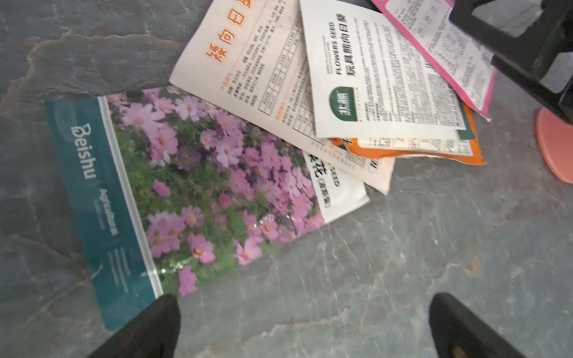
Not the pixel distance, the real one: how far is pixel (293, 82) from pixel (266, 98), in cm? 3.0 centimetres.
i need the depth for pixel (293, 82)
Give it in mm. 195 millimetres.
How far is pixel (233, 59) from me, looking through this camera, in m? 0.176 metres.
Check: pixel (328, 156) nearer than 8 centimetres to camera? Nope.
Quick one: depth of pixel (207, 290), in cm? 15.7 centimetres.
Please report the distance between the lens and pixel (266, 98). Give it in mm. 179 millimetres.
